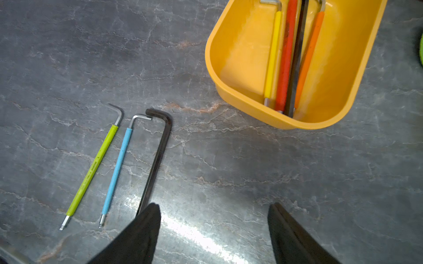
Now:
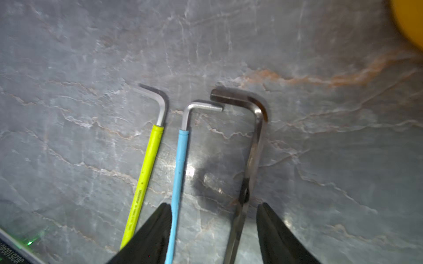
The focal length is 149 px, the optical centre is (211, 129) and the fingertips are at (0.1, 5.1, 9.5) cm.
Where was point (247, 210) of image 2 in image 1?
[157, 171]
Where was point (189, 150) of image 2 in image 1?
[130, 140]
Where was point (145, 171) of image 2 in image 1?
[101, 150]
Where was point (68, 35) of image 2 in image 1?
[70, 73]
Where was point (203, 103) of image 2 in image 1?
[142, 115]
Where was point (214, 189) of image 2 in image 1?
[142, 161]
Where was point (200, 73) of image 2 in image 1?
[143, 101]
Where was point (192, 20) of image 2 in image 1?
[143, 78]
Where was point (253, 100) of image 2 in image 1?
[165, 115]
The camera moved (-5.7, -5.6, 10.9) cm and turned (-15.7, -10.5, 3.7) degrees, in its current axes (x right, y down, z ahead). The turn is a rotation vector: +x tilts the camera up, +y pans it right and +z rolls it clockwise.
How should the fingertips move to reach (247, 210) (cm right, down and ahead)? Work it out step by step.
In image 1: (157, 171)
Lens distortion: small
Corrected for the turn = (157, 171) rotated by (15.7, 10.5, -3.7) degrees = (189, 130)
Disparity in y = 130 - 210 = -80 px
Pixels from centre = 130 - 129 = 1 px
Depth = (focal length · move down - pixels from centre · move ahead) / disparity = (149 · (-5.6) - 1 · 10.9) / (-80) = (-834.4 - 10.9) / (-80) = -845.3 / (-80) = 10.6 cm
Right of the camera ≈ 2.6 cm
Down from the camera ≈ 5.4 cm
Offset = (right, down, depth) - fingertips = (2.6, 5.4, 10.6) - (0.1, 5.1, 9.5) = (2.5, 0.3, 1.1) cm
Between the fingers? maybe
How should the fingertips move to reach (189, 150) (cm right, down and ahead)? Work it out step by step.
In image 1: (130, 140)
Lens distortion: small
Corrected for the turn = (130, 140) rotated by (15.7, 10.5, -3.7) degrees = (161, 103)
Disparity in y = 103 - 150 = -47 px
Pixels from centre = 103 - 129 = -26 px
Depth = (focal length · move down - pixels from centre · move ahead) / disparity = (149 · (-5.6) - (-26) · 10.9) / (-47) = (-834.4 - (-283.4)) / (-47) = -551 / (-47) = 11.7 cm
Right of the camera = (x - centre x) · depth / focal length = (189 - 211) · 11.7 / 149 = -1.7 cm
Down from the camera = (y - centre y) · depth / focal length = (150 - 129) · 11.7 / 149 = 1.6 cm
Offset = (right, down, depth) - fingertips = (-1.7, 1.6, 11.7) - (0.1, 5.1, 9.5) = (-1.8, -3.5, 2.2) cm
Between the fingers? no
